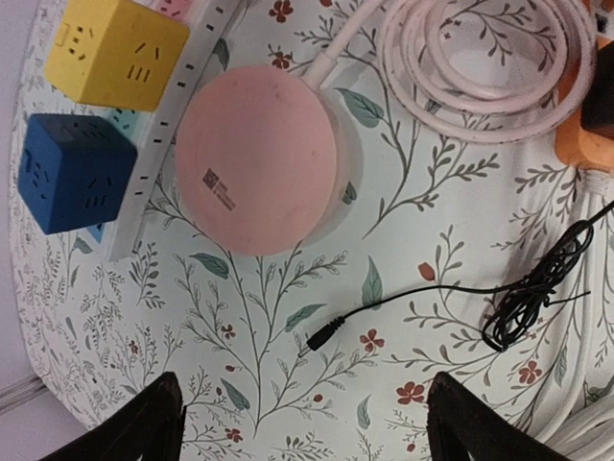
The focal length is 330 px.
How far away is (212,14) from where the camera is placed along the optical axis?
0.172m

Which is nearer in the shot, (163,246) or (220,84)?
(220,84)

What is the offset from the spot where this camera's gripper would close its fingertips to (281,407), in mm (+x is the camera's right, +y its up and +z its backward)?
(-17, -84, -127)

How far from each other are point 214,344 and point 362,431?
128mm

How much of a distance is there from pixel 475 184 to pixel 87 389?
492mm

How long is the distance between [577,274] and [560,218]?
0.112ft

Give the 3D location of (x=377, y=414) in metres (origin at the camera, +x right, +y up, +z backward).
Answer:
(0.049, -0.127, -0.193)

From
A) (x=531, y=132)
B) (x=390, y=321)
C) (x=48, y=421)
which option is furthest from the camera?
(x=48, y=421)

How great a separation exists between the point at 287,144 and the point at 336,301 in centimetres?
9.7

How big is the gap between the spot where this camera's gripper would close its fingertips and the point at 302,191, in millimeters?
90

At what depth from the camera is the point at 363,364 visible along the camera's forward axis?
0.191 m

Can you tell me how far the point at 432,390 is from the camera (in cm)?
9.2

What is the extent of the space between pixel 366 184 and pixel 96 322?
311 mm

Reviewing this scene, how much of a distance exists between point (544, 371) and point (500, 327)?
0.051 metres

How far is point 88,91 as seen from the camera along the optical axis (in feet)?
0.435

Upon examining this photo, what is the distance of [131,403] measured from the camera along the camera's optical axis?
0.232 ft

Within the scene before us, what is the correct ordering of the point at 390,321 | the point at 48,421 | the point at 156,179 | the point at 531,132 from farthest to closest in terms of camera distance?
the point at 48,421 > the point at 156,179 > the point at 390,321 > the point at 531,132

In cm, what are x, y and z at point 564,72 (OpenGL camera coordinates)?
(13.0, 7.6, -11.6)

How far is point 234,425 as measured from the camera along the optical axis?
0.242 metres

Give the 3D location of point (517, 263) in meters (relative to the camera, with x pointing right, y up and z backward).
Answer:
(0.115, -0.021, -0.151)

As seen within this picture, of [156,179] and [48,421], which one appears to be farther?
[48,421]

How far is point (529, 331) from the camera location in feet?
0.497

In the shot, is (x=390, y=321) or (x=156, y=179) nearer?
(x=390, y=321)

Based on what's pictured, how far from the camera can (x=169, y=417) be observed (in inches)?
3.19

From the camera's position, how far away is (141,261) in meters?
0.249

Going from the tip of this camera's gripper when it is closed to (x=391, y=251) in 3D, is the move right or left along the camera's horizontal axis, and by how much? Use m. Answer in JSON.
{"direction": "right", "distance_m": 0.048}

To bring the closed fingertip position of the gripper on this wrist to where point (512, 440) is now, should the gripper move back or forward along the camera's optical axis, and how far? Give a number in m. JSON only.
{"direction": "back", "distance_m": 0.040}
